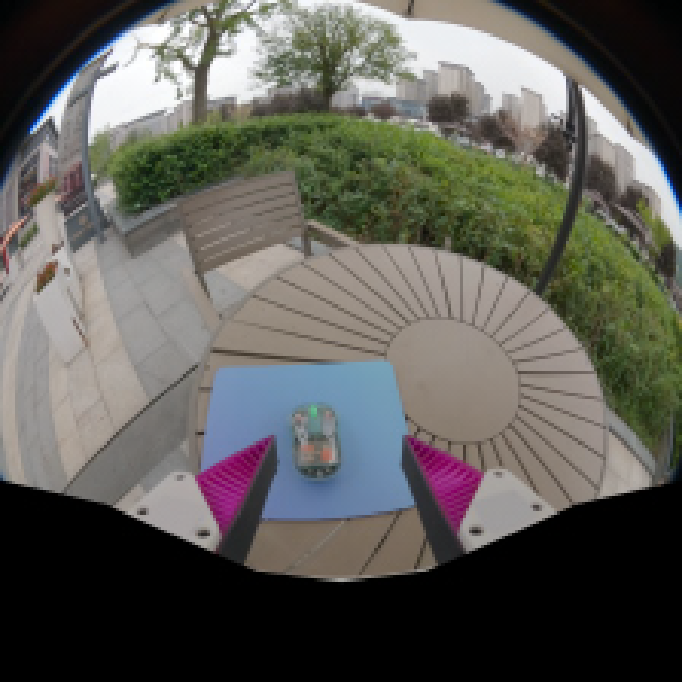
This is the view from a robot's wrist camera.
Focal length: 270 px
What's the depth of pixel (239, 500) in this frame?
Approximately 91 mm.
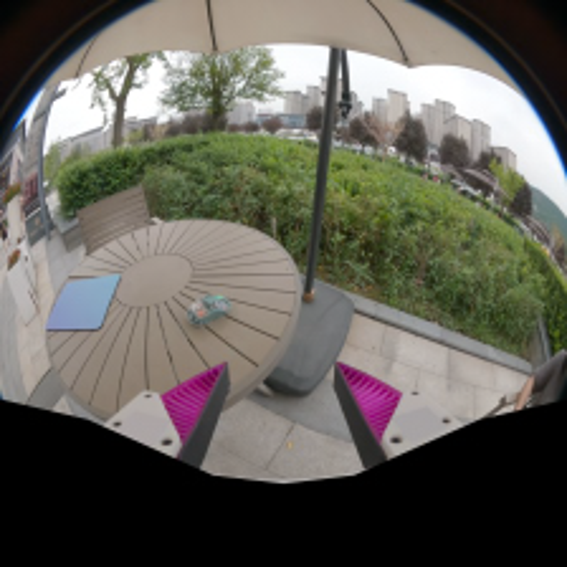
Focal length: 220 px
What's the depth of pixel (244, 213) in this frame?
Approximately 2084 mm.
